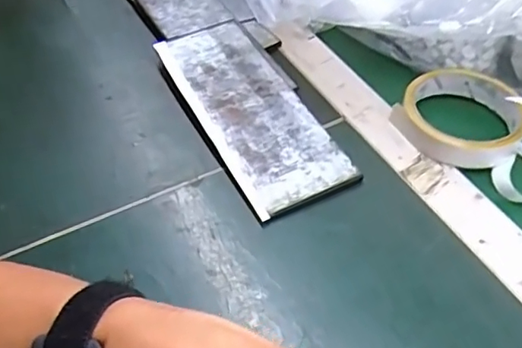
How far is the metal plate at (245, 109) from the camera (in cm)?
44.0
